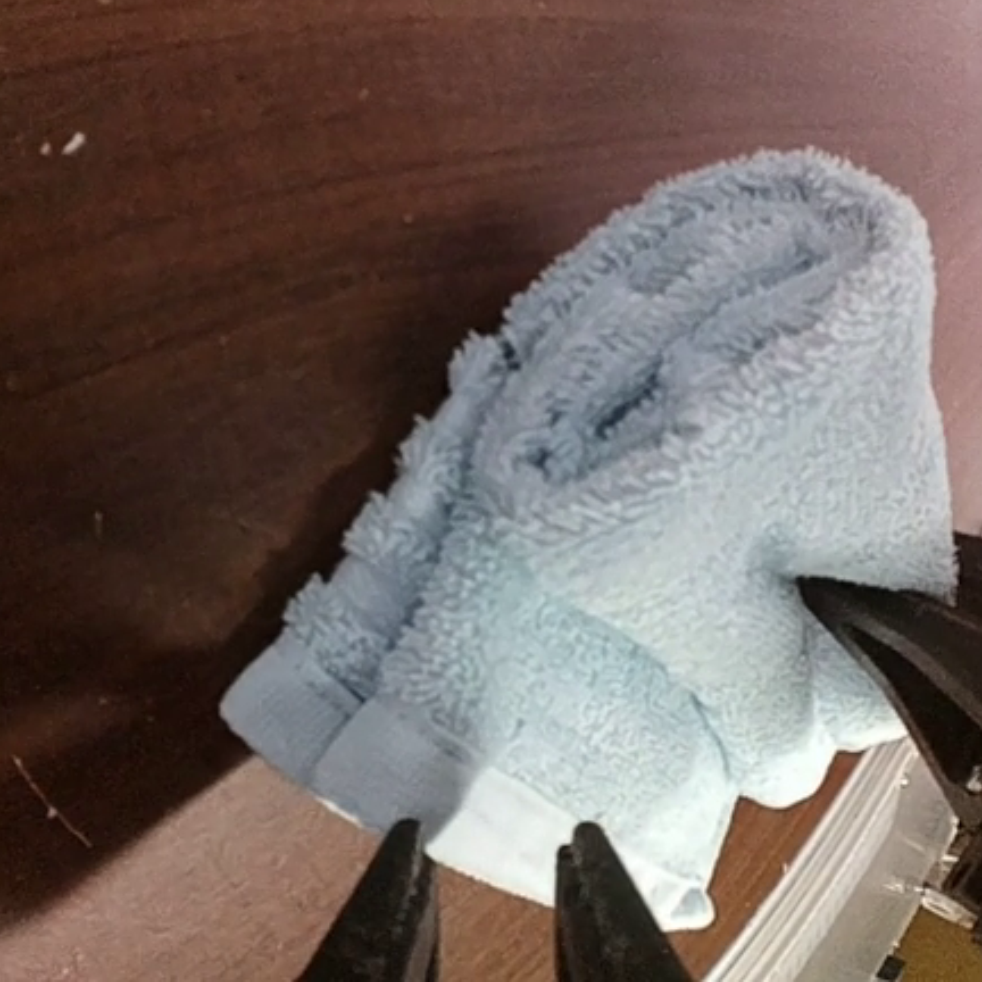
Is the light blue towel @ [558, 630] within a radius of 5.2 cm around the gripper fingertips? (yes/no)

yes

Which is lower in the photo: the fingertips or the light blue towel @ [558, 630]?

the fingertips

